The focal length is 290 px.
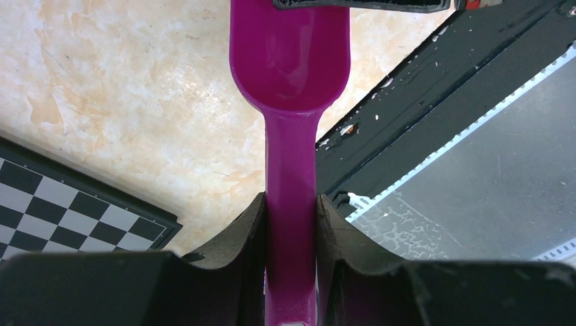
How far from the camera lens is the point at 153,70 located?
0.278 meters

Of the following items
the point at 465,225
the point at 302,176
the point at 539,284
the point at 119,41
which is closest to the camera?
the point at 539,284

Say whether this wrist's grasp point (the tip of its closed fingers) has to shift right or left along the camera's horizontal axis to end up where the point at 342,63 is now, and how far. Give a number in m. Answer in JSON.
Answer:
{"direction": "right", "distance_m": 0.023}

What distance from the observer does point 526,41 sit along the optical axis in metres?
0.284

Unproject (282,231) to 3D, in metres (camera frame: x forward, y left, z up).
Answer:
(0.125, 0.004, -0.029)

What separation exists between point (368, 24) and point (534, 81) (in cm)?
19.9

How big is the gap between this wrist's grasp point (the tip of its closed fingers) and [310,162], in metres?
0.030

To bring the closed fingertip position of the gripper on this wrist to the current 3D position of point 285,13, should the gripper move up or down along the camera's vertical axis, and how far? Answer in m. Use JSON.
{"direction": "up", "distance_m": 0.089}

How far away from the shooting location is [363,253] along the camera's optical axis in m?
0.079

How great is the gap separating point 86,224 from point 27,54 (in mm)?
201

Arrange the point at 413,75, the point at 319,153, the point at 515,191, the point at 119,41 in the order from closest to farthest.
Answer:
the point at 119,41 < the point at 413,75 < the point at 319,153 < the point at 515,191

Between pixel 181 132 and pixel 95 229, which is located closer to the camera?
pixel 181 132

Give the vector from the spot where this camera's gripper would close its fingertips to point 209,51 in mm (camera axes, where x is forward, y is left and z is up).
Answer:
(123, 78, 123)

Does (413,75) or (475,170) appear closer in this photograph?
(413,75)

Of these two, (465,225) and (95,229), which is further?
(465,225)

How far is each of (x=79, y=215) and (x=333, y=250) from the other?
1.255ft

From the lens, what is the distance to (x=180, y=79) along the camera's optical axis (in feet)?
0.936

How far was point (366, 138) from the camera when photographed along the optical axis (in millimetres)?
343

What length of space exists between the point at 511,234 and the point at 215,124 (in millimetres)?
491

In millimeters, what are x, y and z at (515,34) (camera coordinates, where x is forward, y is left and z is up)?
(281, -215, 125)

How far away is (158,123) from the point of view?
0.312 m

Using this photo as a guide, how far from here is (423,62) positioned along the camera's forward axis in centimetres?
29.3

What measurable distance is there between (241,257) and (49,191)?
36.2cm

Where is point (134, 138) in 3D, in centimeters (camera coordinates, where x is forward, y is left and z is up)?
(32.0, 17.3, 2.6)

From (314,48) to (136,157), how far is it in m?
0.278

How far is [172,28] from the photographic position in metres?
0.258

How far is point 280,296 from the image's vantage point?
0.407ft
